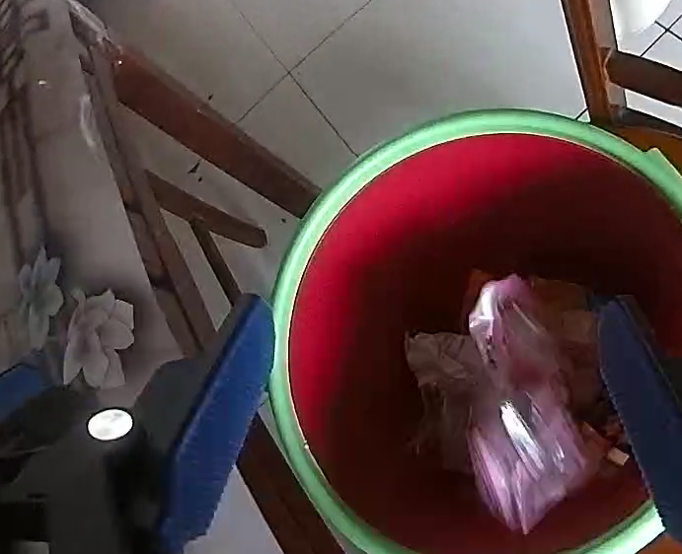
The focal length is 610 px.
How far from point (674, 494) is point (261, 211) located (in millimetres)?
1209

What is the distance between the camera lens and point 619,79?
0.47 metres

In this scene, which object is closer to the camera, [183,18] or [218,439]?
[218,439]

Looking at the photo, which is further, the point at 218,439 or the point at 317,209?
the point at 317,209

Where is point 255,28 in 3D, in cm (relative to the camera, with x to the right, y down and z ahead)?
(-23.8, -63.3, 147.3)

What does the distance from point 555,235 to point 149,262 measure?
26.2cm

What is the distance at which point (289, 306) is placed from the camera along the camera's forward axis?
0.34 m

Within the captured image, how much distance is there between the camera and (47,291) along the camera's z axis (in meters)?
0.34

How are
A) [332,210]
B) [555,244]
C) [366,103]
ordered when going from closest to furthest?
[332,210] < [555,244] < [366,103]

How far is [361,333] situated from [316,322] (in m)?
0.06

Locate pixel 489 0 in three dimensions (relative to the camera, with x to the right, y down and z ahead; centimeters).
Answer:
(29.9, -56.8, 113.3)

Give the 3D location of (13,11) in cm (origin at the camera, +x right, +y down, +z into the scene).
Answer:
(-35.8, -25.4, 52.9)

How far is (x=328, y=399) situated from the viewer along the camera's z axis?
36.0 cm

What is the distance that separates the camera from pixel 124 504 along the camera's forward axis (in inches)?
2.91

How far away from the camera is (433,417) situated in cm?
43.1

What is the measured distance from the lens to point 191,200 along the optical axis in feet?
3.45

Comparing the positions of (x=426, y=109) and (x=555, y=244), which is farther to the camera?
(x=426, y=109)

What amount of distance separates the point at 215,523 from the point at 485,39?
3.575 ft

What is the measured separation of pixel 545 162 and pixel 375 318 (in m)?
0.16

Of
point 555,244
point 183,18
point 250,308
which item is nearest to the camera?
point 250,308

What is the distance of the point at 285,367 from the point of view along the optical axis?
33.0 cm

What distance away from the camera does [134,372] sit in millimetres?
297

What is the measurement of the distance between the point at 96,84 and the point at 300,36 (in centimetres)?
100.2
